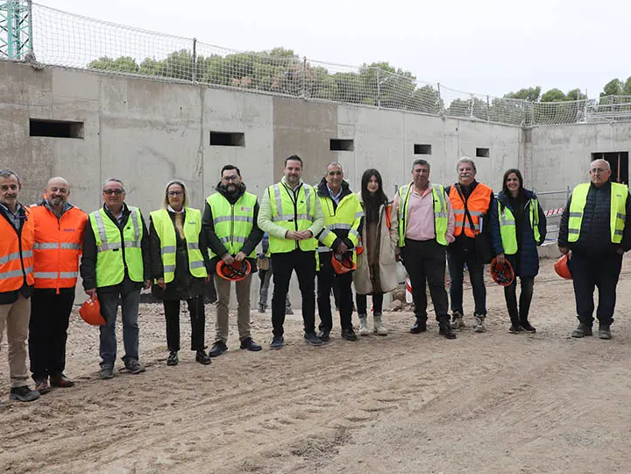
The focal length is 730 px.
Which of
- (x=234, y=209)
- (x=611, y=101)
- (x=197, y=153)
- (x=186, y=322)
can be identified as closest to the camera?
(x=234, y=209)

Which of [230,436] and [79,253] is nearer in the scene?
[230,436]

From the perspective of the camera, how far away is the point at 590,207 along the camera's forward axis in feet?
26.3

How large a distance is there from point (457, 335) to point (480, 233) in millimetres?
1201

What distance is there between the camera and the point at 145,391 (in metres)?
6.14

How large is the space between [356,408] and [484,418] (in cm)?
95

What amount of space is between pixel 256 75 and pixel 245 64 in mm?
380

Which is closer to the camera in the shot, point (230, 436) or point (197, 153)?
point (230, 436)

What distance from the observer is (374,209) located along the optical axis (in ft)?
27.3

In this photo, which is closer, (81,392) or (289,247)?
(81,392)

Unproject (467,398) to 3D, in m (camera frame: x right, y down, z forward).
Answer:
(1.20, 1.28, 5.73)

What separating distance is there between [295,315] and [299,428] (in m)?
6.82

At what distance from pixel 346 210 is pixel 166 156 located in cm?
568

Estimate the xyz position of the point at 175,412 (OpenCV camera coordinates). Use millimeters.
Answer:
(-1060, 1326, 5542)

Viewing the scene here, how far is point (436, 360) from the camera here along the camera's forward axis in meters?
7.00

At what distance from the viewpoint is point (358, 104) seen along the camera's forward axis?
16.4 meters

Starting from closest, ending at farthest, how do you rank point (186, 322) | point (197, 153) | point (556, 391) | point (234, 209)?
1. point (556, 391)
2. point (234, 209)
3. point (186, 322)
4. point (197, 153)

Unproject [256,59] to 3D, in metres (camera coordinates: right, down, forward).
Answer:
(-1.13, -3.41, 14.01)

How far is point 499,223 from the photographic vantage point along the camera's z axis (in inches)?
331

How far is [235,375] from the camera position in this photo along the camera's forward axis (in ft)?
21.7

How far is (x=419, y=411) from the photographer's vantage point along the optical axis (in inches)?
214

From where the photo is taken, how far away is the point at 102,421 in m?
5.36

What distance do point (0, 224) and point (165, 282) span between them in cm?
166
